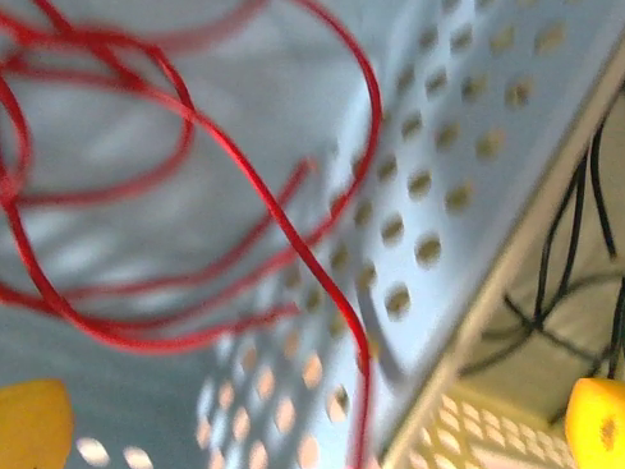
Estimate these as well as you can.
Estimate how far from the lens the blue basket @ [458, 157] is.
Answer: About 5.0 inches.
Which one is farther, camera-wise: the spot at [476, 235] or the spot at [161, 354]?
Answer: My answer is the spot at [161, 354].
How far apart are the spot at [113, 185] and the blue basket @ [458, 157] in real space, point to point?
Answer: Looks like 4.0 inches.
